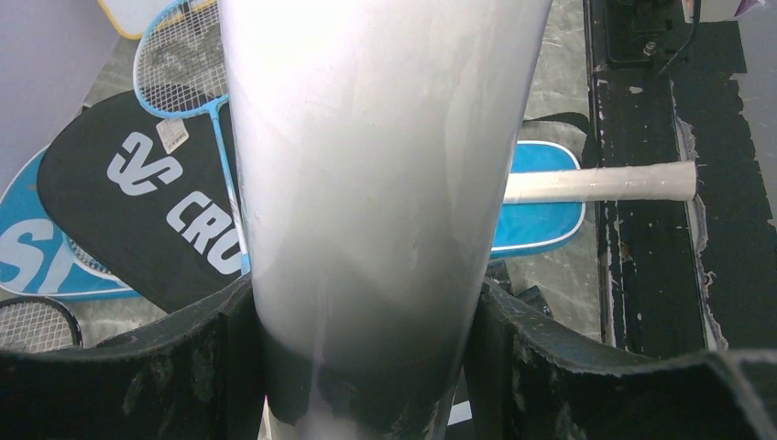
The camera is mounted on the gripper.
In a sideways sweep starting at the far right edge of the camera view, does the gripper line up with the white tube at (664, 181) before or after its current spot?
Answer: before
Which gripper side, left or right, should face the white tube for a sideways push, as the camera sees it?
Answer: right
